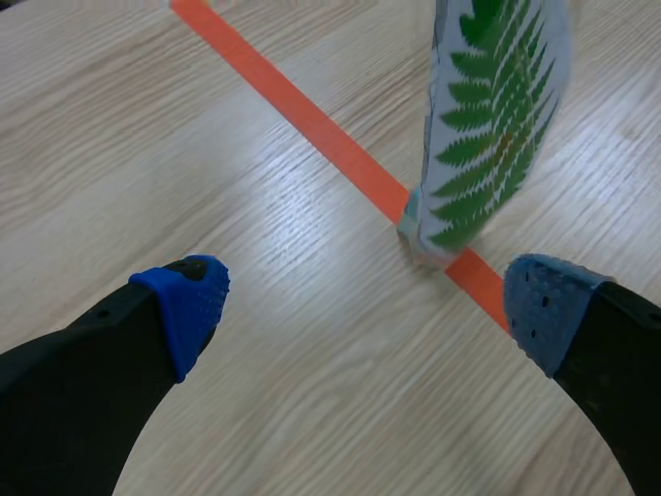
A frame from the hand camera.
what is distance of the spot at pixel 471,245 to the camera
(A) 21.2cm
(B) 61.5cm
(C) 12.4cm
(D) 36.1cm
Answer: A
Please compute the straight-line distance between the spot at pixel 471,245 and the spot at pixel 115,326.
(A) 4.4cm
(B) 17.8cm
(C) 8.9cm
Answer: B
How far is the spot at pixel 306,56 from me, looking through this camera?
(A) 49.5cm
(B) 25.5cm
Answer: B
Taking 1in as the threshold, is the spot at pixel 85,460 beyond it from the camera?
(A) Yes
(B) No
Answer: A
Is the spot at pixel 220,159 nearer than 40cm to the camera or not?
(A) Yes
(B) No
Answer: A
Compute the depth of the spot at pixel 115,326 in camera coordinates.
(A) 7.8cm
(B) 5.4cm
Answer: A
